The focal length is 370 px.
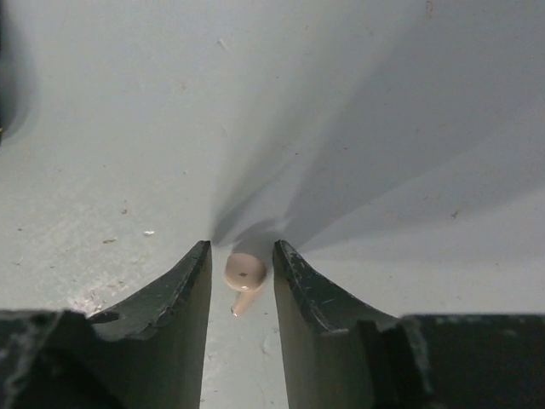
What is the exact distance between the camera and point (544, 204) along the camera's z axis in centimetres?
13.9

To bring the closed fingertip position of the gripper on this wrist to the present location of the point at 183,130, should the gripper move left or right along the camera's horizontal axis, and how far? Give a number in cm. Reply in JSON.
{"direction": "left", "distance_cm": 2.1}

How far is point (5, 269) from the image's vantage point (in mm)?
166

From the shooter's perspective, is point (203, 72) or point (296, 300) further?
point (203, 72)

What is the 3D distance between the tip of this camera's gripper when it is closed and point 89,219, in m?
0.068

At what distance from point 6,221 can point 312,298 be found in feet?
0.481

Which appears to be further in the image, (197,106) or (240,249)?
(240,249)

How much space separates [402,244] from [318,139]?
0.179 feet

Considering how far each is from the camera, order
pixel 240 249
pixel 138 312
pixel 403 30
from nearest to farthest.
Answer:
pixel 138 312 < pixel 403 30 < pixel 240 249

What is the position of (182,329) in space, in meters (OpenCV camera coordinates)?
(-0.019, 0.026, 0.074)

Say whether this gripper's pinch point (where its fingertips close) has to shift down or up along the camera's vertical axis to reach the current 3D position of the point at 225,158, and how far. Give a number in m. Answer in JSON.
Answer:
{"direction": "up", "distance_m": 0.035}

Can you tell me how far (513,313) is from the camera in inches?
6.36

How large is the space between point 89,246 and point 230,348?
82 millimetres

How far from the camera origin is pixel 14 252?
0.531ft

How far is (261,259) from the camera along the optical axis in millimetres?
155

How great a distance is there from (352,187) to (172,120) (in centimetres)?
7.2

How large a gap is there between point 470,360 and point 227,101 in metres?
0.114

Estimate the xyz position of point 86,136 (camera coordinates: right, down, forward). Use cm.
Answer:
(-7.3, -2.6, 13.7)

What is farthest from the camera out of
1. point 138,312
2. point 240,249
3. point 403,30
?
point 240,249

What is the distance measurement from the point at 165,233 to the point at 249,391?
97 millimetres

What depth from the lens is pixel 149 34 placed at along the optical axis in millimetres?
122

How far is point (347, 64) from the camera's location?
12.3 centimetres

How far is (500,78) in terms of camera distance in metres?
0.123

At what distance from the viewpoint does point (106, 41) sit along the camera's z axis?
12.3 cm

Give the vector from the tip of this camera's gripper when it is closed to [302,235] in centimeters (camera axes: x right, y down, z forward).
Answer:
(2.4, -0.5, 0.1)

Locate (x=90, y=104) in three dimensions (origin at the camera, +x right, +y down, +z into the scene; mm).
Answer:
(-69, -38, 133)

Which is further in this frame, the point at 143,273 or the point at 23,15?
the point at 143,273
